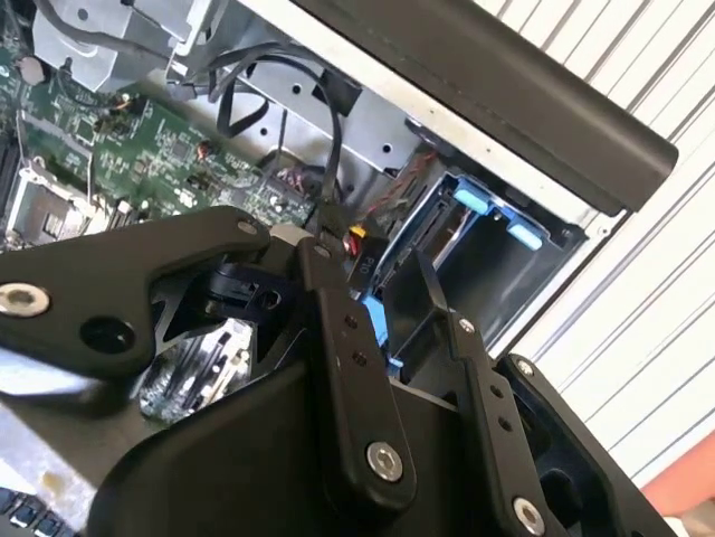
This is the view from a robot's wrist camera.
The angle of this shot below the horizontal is 71 degrees.
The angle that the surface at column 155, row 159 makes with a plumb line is 87 degrees.
